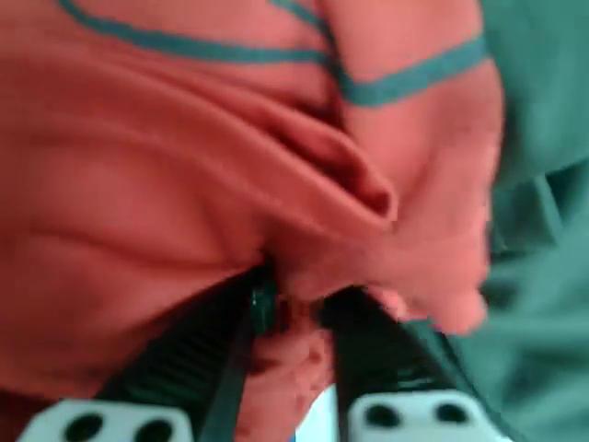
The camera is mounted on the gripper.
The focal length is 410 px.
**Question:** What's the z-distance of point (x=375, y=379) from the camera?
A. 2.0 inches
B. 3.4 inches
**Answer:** B. 3.4 inches

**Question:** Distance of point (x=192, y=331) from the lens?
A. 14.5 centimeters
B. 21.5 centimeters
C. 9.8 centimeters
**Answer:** C. 9.8 centimeters

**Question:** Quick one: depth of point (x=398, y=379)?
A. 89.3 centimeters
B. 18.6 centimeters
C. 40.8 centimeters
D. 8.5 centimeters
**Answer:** D. 8.5 centimeters

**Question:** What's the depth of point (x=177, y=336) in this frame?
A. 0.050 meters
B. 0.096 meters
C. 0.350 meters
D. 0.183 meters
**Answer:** B. 0.096 meters

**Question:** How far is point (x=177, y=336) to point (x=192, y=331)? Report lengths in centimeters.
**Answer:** 0.4 centimeters

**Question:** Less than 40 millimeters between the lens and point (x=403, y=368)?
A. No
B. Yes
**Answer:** A. No

